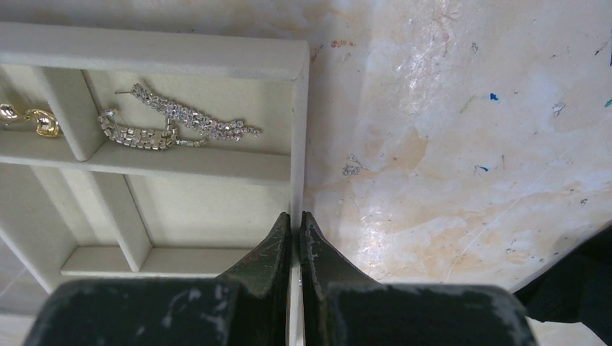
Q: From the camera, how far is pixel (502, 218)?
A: 155 mm.
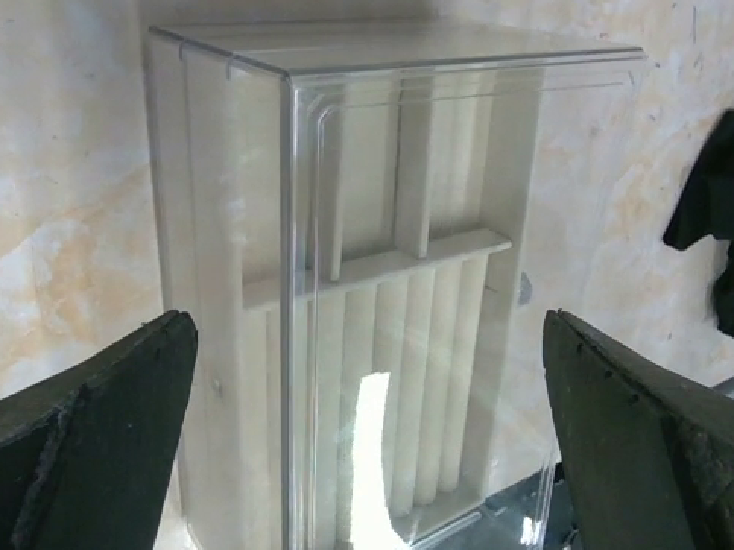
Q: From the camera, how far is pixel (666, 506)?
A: 88 mm.
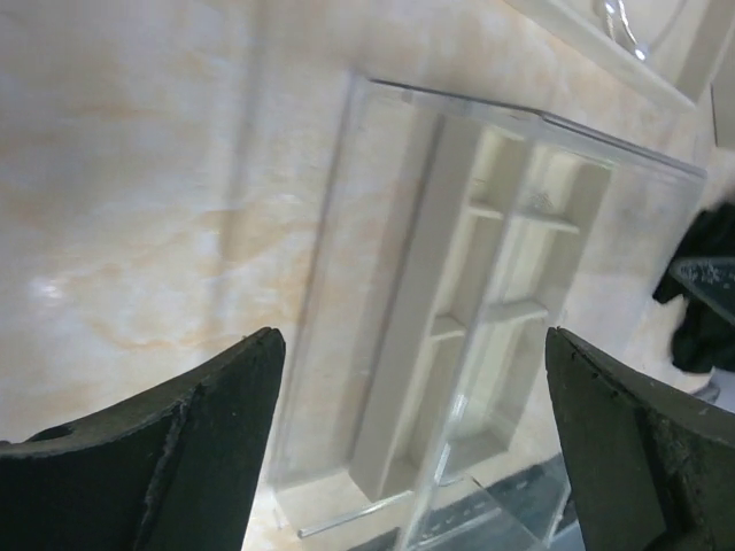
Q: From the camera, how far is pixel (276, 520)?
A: 305 mm.
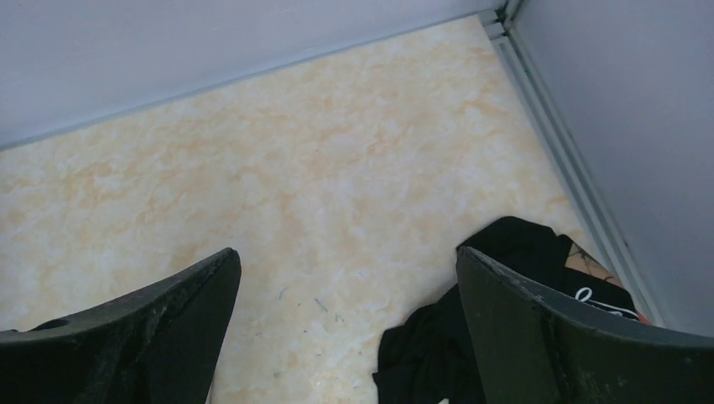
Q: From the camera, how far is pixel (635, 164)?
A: 460 mm.
